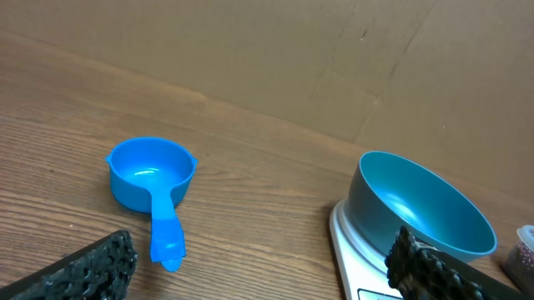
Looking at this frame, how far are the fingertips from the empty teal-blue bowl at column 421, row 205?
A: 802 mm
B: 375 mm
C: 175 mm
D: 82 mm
B: 375 mm
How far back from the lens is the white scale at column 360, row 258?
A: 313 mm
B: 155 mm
A: 313 mm
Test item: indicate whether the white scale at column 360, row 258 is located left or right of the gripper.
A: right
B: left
A: right
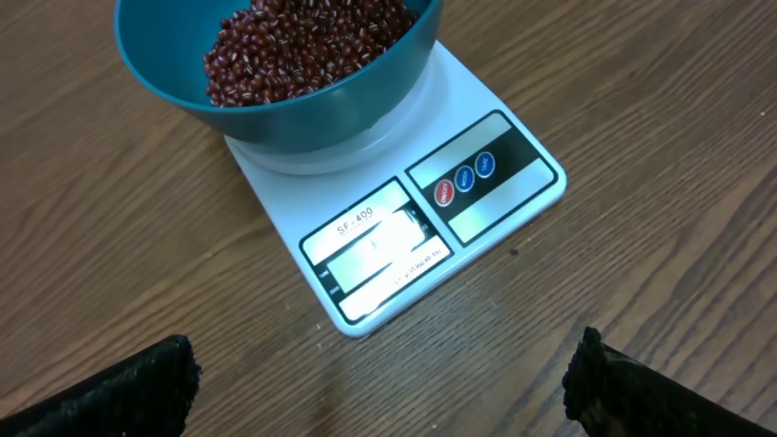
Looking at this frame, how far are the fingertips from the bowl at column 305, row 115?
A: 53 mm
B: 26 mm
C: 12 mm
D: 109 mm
D: 109 mm
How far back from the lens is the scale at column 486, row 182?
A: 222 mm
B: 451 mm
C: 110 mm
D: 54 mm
A: 222 mm
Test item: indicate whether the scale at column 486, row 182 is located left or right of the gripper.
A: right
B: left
A: right
